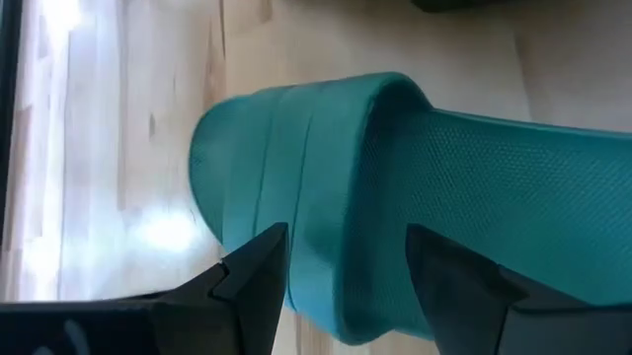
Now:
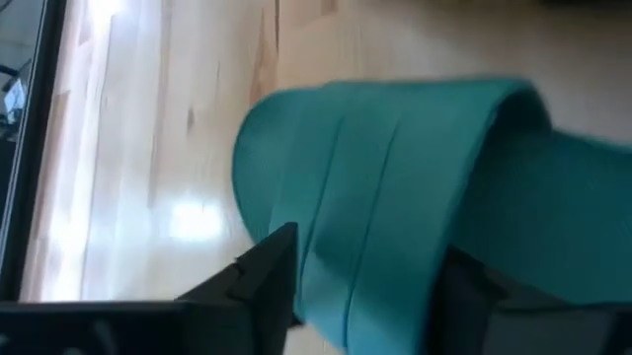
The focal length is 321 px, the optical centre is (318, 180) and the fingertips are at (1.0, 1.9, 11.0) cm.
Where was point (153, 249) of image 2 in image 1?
[126, 252]
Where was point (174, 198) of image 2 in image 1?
[142, 202]
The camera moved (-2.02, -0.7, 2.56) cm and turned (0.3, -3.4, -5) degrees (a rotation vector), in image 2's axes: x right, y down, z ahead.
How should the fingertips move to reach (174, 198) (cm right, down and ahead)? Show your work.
Same point in image 1: (142, 202)
Lens distortion: small
Corrected for the turn = (142, 202) rotated by (-0.3, 3.4, 5) degrees = (165, 189)
Shift in x = 165 - 174 = -9 px, too small to triangulate
Depth: about 26.8 cm
Right of the camera = (x - centre x) * depth / focal length = (174 - 318) * 26.8 / 321 = -12.0 cm
Down from the camera = (y - centre y) * depth / focal length = (198 - 180) * 26.8 / 321 = 1.5 cm
From the fingertips = (right, down, depth) - fingertips = (-12.0, 1.5, 26.8) - (1.0, 1.9, 11.0) = (-13.0, -0.4, 15.8) cm
Between the fingers? no
